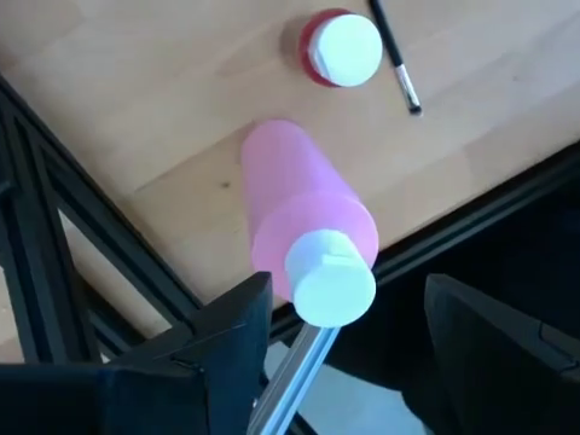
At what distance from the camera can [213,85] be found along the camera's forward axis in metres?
0.25

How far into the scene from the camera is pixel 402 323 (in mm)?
346

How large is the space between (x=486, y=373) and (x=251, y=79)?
220 mm

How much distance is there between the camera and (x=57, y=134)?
24.6 centimetres

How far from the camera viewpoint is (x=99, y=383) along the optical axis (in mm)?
36

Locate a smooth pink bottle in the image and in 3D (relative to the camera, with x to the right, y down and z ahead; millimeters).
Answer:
[299,218], at (3, 0, 138)

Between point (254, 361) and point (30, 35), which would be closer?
point (254, 361)

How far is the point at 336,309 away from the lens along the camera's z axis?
11.7 centimetres

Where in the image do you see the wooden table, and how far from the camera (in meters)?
[103,98], 0.241 meters

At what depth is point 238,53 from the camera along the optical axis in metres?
0.24

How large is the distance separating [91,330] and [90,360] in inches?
0.58

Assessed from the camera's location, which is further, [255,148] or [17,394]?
[255,148]

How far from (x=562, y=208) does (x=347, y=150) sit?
0.20 meters

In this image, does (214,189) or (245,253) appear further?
(245,253)

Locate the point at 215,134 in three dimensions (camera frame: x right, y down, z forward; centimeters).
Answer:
(-4.8, -5.4, 26.0)

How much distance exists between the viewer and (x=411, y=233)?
31.5 centimetres

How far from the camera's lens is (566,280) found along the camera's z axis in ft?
1.02

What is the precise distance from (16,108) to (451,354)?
252 mm

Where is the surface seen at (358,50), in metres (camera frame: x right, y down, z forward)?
(0.027, -0.067, 0.155)
